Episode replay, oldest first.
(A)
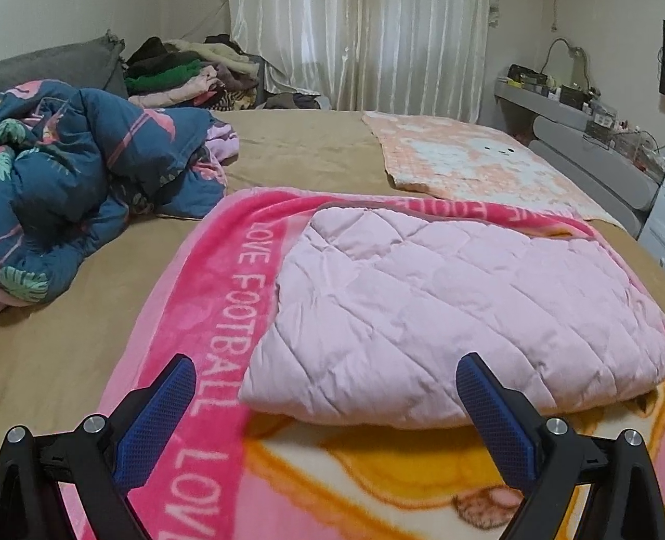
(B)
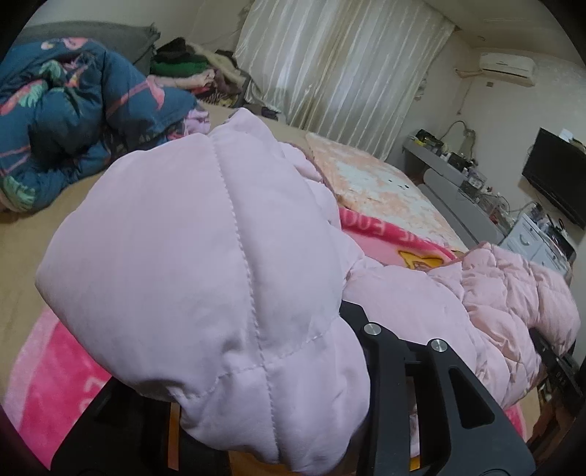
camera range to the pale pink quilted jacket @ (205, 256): 0.055 meters
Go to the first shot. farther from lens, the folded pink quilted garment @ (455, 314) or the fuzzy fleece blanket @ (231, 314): the fuzzy fleece blanket
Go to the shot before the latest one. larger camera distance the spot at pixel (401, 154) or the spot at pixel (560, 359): the spot at pixel (401, 154)
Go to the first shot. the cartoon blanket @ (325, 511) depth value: 0.228 meters
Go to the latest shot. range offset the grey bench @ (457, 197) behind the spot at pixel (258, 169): 1.473 meters
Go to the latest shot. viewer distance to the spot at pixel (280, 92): 2.183 meters
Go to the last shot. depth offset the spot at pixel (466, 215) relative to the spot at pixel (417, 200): 0.374 meters
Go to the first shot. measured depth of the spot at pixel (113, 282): 0.472 meters
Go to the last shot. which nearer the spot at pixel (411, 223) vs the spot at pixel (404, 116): the spot at pixel (411, 223)
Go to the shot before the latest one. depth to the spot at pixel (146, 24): 1.651 meters
